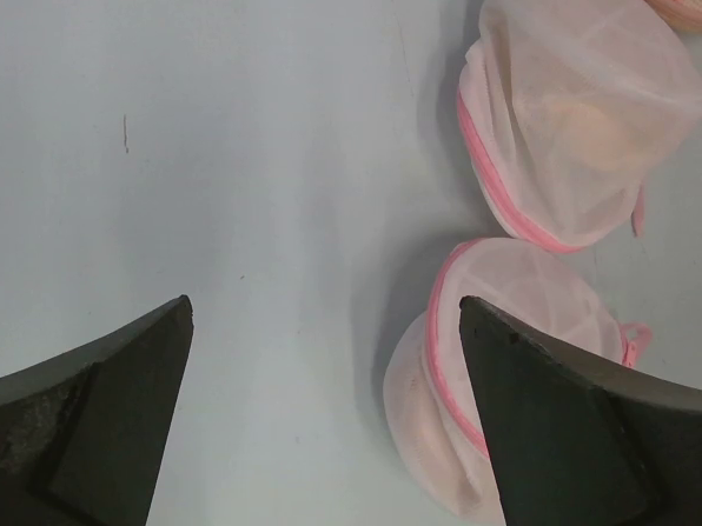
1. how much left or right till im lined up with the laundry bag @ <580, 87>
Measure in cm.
15.5 centimeters to the right
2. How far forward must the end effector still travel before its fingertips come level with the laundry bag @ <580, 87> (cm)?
17.4 centimeters
